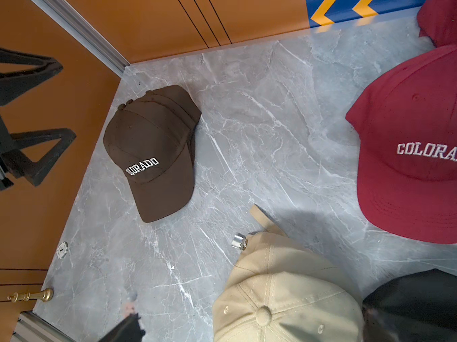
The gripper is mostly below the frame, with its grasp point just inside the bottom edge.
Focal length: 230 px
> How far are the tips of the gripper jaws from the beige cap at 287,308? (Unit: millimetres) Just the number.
149
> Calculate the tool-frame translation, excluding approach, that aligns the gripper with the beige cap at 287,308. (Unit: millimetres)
right by 34 / down by 108
